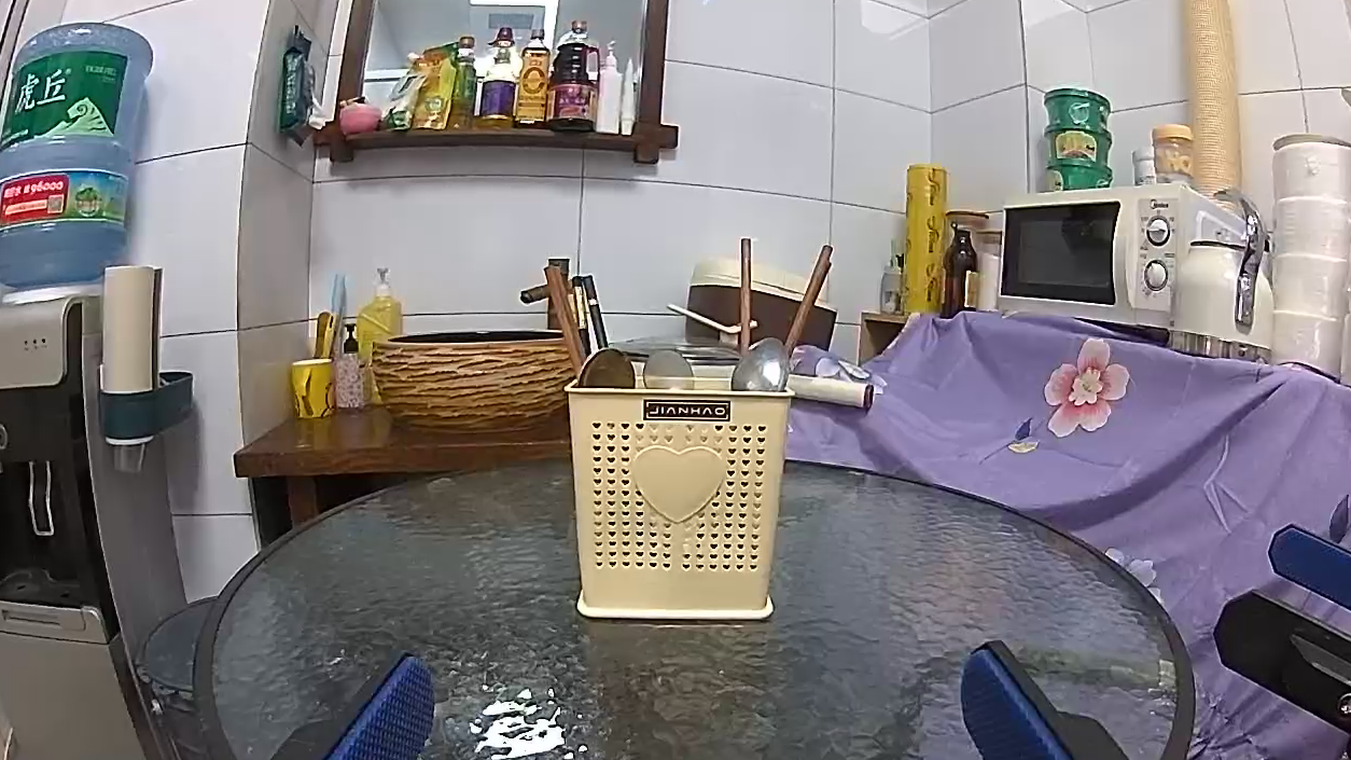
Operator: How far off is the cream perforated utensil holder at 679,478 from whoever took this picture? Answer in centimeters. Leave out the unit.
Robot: 41.8
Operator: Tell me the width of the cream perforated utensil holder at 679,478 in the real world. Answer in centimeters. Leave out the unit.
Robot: 13.2
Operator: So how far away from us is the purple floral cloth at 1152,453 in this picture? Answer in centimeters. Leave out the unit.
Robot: 74.3
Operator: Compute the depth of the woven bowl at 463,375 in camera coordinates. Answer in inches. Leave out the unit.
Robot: 37.2
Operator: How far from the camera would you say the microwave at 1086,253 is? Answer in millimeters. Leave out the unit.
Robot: 1004
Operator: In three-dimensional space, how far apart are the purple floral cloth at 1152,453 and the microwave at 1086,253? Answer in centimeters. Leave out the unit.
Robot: 45.5
